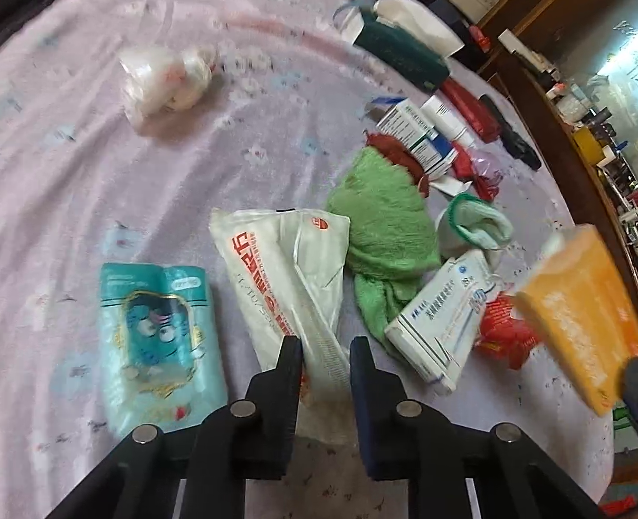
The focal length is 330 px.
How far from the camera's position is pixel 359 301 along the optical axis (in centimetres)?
19.1

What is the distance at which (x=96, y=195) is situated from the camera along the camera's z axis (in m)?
0.157

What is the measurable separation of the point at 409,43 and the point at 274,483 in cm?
48.2

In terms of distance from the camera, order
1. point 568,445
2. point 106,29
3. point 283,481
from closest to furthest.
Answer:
point 283,481, point 106,29, point 568,445

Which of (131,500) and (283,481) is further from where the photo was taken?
(283,481)

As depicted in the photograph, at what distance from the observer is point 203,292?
14.8 cm

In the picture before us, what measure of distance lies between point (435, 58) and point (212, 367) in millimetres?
459

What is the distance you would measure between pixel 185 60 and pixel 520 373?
392 millimetres

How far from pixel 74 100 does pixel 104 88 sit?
27 millimetres

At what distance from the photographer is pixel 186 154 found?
0.196 metres

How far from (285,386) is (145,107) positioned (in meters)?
0.185

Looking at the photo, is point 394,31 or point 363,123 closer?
point 363,123

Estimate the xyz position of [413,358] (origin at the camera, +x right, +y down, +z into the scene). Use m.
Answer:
(0.050, 0.053, 0.161)

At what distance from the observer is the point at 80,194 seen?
152 millimetres

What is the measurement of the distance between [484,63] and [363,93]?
3.790ft

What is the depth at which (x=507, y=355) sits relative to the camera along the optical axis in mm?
214

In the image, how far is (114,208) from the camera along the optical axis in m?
0.159

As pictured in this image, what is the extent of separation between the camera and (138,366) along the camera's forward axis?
116 mm

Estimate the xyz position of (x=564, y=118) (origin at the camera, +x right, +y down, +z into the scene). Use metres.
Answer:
(0.734, -0.428, 0.695)

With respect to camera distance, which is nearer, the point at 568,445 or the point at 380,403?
the point at 380,403

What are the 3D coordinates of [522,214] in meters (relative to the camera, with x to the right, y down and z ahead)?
(0.293, -0.065, 0.398)

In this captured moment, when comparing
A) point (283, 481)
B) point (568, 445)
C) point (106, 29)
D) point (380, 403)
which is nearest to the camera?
point (380, 403)

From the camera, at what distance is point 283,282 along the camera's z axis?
0.137m
